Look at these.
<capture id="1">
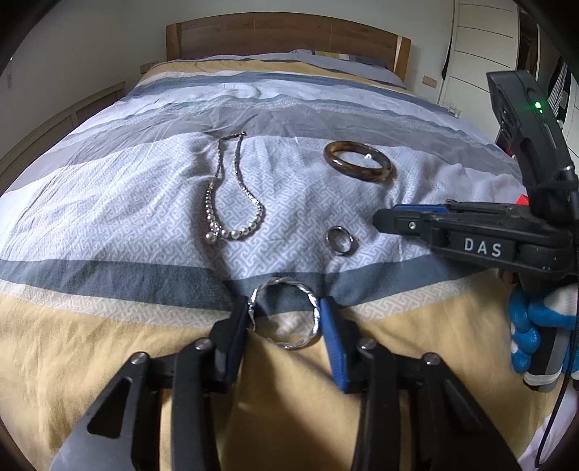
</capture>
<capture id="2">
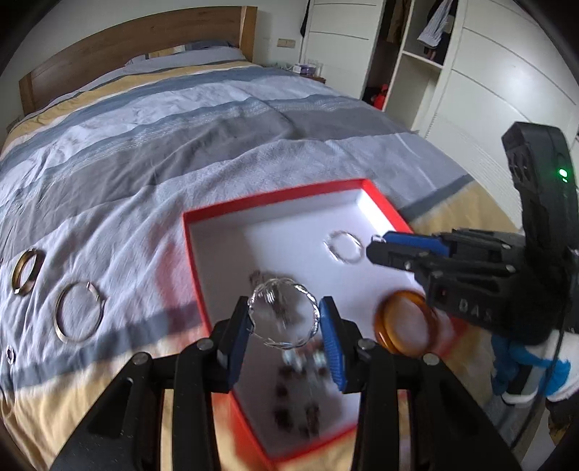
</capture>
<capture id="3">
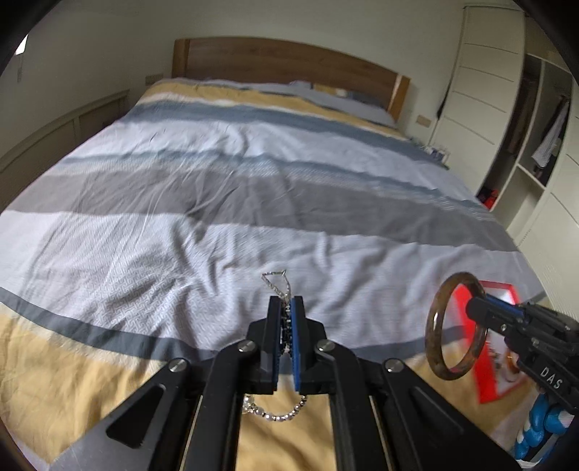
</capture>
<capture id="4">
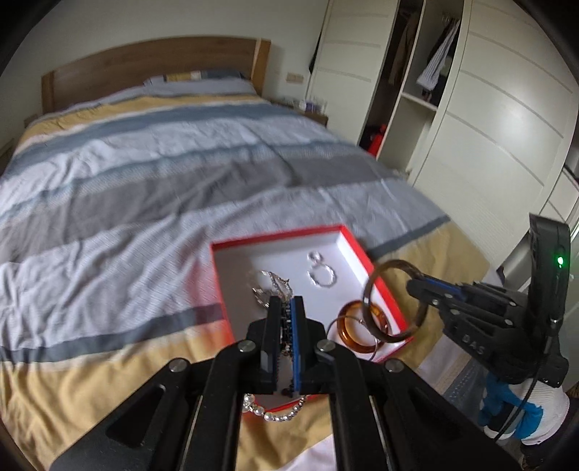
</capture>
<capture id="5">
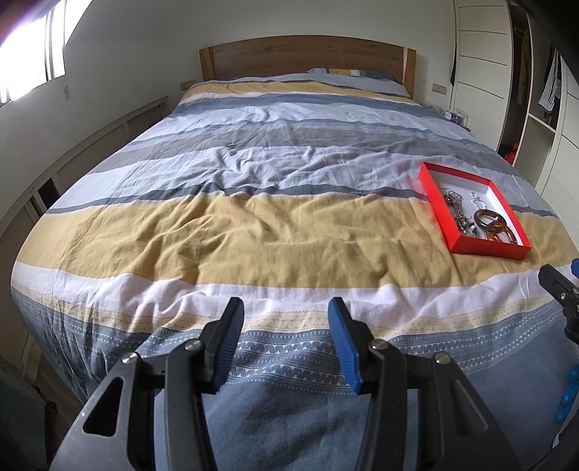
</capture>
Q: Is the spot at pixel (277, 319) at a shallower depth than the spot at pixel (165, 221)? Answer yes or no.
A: Yes
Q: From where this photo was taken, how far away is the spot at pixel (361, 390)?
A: 0.062 metres
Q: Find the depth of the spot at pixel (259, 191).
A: 0.360 metres
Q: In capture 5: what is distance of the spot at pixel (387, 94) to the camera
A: 1.220 metres
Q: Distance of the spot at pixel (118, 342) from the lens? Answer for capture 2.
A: 0.132 metres
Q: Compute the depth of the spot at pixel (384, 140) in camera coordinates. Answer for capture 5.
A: 0.531 metres
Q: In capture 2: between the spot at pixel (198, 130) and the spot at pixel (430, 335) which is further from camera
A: The spot at pixel (198, 130)
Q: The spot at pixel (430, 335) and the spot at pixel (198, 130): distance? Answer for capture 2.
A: 0.458 metres
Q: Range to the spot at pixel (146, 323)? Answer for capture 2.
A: 0.149 metres
